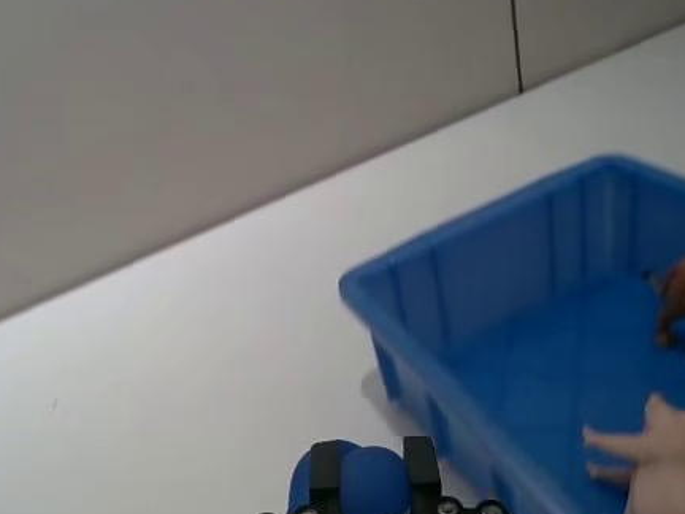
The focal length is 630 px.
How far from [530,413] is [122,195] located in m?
0.355

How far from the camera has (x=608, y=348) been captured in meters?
0.316

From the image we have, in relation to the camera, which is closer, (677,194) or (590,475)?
(590,475)

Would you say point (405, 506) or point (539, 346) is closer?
point (405, 506)

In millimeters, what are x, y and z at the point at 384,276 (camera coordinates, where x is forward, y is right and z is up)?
(303, 20, -10)

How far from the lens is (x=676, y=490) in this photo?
0.702 feet

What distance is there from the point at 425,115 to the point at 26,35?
0.349 m

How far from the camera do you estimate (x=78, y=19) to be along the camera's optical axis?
43.5 centimetres

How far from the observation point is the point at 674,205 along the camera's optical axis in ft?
1.016

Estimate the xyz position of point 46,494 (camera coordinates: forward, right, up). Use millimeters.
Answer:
(318, -151, -121)

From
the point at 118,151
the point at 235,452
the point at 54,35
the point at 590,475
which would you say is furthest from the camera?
the point at 118,151

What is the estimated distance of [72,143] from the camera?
0.464 metres

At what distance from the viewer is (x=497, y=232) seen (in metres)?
0.325

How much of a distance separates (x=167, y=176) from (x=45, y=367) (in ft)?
0.581

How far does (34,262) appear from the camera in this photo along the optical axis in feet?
1.586

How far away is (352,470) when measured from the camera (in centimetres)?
16.2

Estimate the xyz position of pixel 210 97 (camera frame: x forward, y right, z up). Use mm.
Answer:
(502, -107, 129)

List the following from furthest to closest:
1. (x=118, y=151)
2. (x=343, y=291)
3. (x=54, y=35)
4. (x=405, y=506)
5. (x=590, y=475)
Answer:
1. (x=118, y=151)
2. (x=54, y=35)
3. (x=343, y=291)
4. (x=590, y=475)
5. (x=405, y=506)

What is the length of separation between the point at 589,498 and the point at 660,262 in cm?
14.5

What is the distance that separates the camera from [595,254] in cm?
36.0

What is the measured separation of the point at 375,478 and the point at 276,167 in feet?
1.384

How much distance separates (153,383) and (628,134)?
41.4cm

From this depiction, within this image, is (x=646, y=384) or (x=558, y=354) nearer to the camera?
(x=646, y=384)
